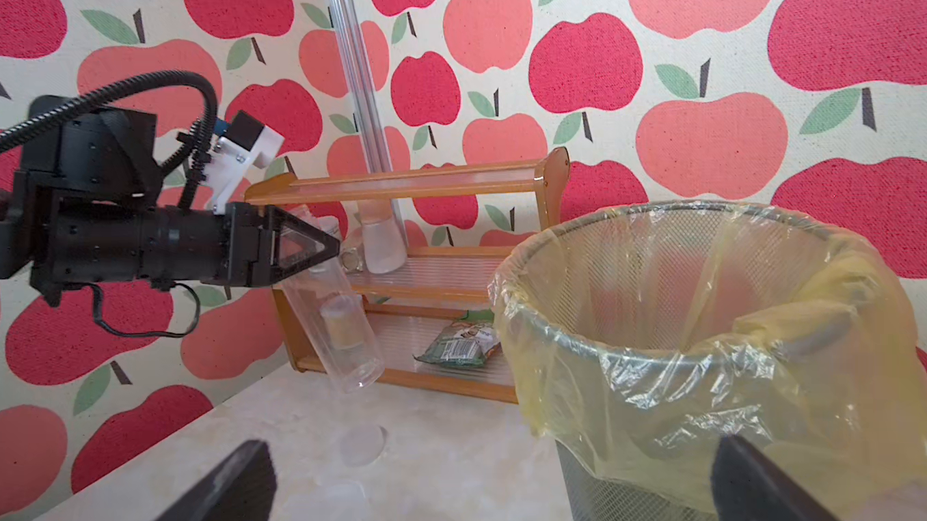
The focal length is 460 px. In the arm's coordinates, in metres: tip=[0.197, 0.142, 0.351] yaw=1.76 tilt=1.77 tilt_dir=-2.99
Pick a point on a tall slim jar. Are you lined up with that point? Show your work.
Tall slim jar: at (338, 333)
Spot straight below the gripper: below the image
Offset right in the image ≈ -0.169 m
Offset up in the image ≈ 0.319 m
Image right, in the arm's axes = (cos(yaw), sin(yaw)) = (cos(1.76), sin(1.76)) = (-0.188, 0.982)
Image up, in the arm's axes = (-sin(yaw), cos(yaw)) = (-0.982, -0.188)
Move = offset right * image right + offset up * image up = -0.169 * (-0.188, 0.982) + 0.319 * (-0.982, -0.188) = (-0.281, -0.226) m
Target = tip + move = (0.197, 0.142) + (-0.281, -0.226) = (-0.084, -0.084) m
Length of the move = sqrt((-0.281)^2 + (-0.226)^2) = 0.361 m
Lined up (within 0.02 m)? 0.361 >= 0.02, so no
